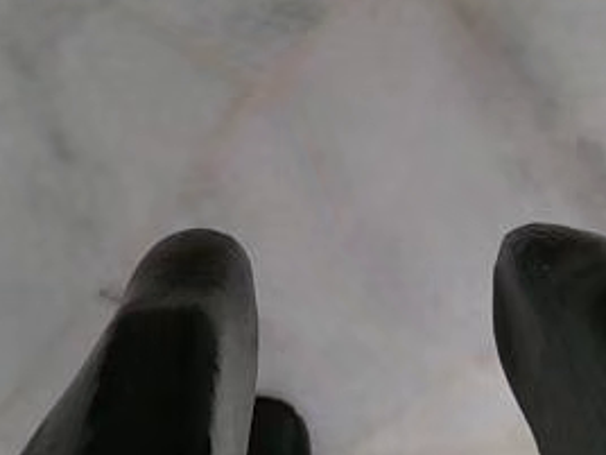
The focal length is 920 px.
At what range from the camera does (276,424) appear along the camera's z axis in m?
0.662

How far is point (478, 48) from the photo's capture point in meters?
0.712

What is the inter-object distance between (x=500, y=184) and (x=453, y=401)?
0.166 meters

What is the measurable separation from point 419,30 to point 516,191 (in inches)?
5.79

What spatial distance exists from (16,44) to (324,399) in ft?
1.250

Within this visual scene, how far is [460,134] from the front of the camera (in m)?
0.702

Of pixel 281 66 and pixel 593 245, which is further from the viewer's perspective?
pixel 281 66

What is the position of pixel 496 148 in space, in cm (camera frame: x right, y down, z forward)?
(14.7, -6.0, 69.9)

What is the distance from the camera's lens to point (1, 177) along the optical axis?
72.0 centimetres

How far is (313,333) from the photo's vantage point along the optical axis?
684 millimetres

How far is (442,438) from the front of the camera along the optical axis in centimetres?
66.6

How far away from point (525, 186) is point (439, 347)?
13.8cm

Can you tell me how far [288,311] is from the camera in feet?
2.257

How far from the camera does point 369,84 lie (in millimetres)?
712

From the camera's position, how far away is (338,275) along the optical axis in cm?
69.0

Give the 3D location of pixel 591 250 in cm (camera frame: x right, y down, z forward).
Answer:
(3.3, 0.3, 10.6)

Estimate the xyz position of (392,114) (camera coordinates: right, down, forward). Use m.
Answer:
(0.069, -0.087, 0.707)

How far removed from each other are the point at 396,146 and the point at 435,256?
3.54 inches

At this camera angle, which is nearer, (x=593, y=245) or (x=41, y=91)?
(x=593, y=245)

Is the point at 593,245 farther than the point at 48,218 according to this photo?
No

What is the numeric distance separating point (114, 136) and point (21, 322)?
160 mm
